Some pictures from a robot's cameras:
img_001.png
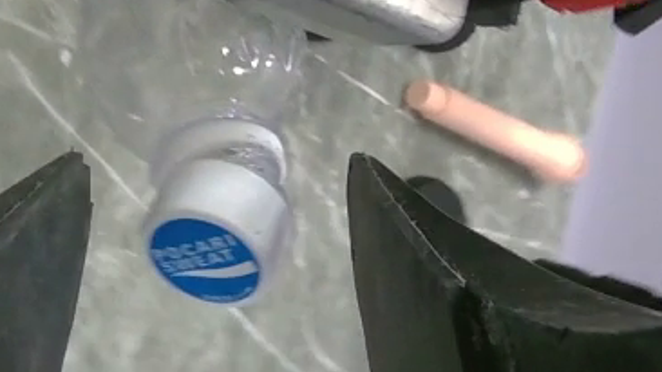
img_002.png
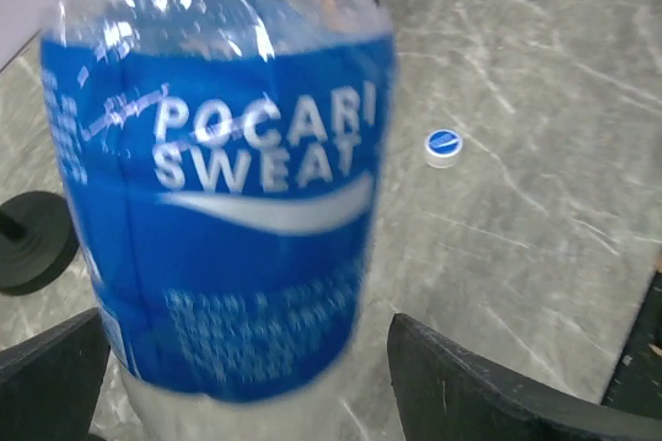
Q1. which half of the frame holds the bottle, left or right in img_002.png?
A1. Left

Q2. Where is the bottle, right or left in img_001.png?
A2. Left

